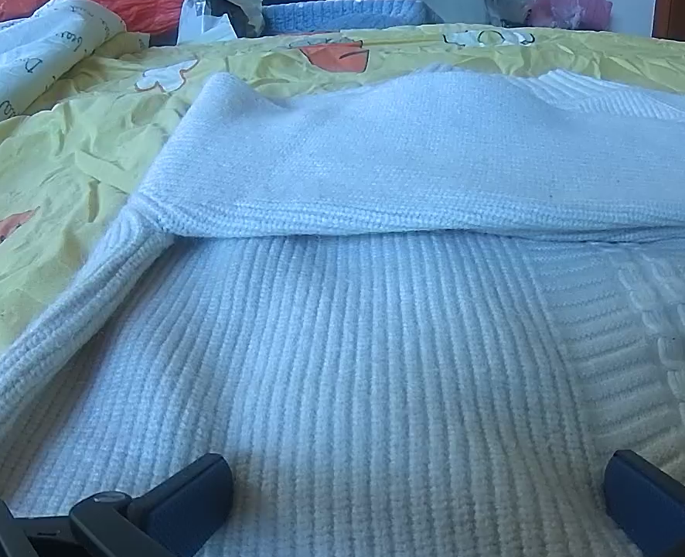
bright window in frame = No.
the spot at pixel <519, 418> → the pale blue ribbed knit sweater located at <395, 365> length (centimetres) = 4.1
